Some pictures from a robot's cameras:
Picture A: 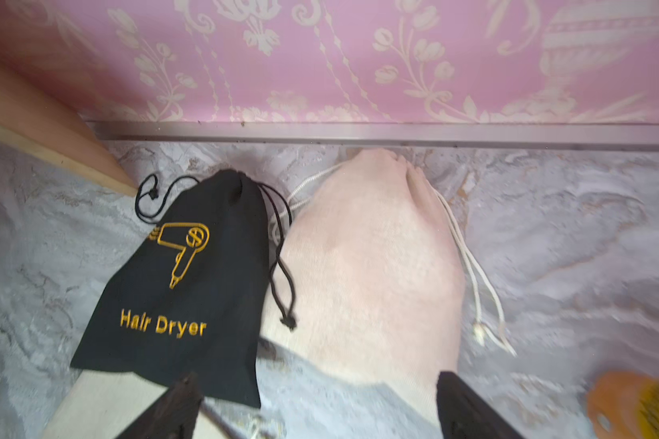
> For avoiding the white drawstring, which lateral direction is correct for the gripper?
Left
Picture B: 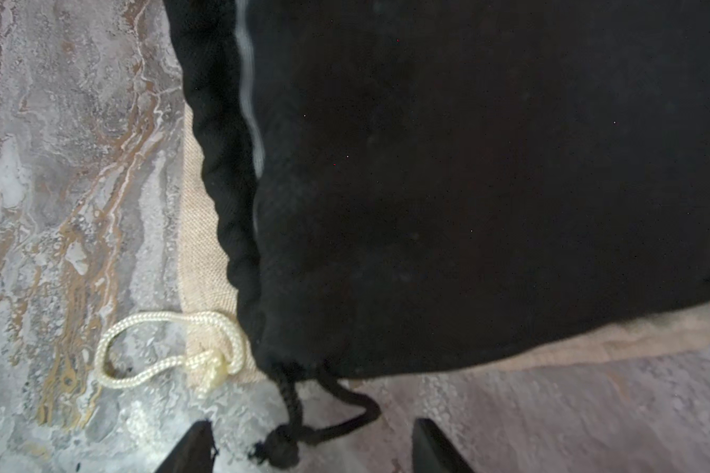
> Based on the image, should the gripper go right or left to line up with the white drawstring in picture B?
Left
